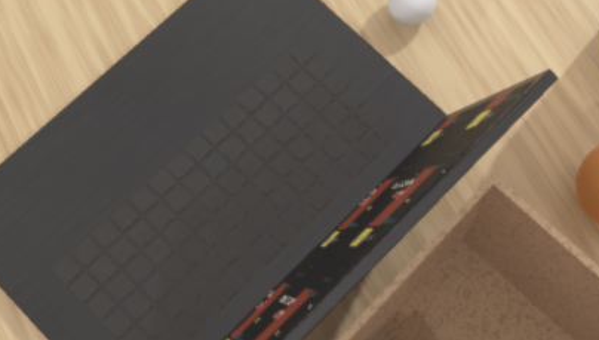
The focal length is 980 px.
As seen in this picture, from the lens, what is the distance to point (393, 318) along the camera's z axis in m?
0.736

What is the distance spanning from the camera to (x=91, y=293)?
0.742 metres

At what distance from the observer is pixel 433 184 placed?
55.6 centimetres

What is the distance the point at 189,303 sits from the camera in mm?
738

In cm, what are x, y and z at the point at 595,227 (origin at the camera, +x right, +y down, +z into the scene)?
(23.0, 4.5, 75.0)

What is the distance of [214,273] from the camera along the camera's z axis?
0.742 meters

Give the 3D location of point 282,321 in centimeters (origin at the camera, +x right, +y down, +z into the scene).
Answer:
(-1.0, 8.9, 57.9)

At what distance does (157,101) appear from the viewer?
0.782 meters

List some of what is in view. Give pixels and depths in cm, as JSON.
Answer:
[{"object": "laptop", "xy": [217, 201], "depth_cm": 75.7}]

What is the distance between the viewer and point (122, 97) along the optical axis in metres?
0.785

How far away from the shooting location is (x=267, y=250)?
0.745m
